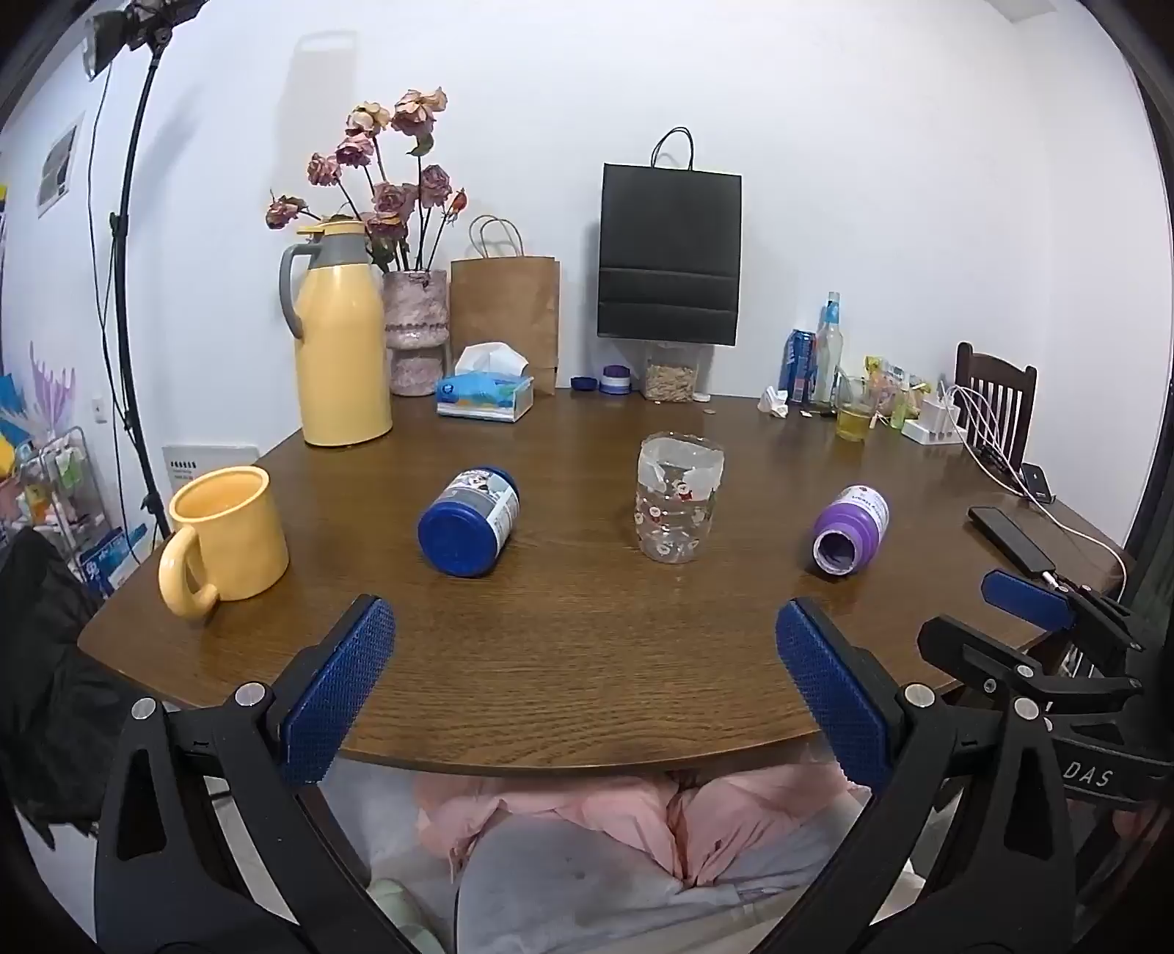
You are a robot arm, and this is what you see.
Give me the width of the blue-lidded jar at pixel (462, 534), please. 6.0 cm
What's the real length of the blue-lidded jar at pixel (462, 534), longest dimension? 9.2 cm
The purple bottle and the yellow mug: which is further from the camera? The purple bottle
